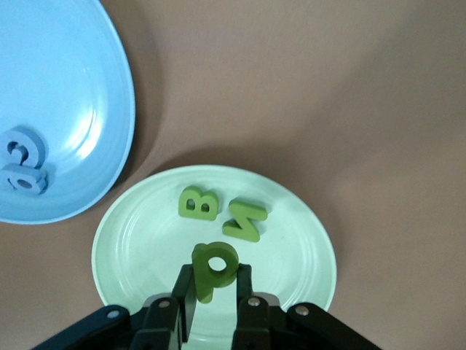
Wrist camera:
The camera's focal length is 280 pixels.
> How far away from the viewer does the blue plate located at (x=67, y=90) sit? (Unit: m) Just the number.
0.205
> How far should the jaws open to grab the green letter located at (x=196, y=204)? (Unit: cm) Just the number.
3.0
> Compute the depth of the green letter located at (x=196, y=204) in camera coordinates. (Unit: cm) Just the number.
22.0
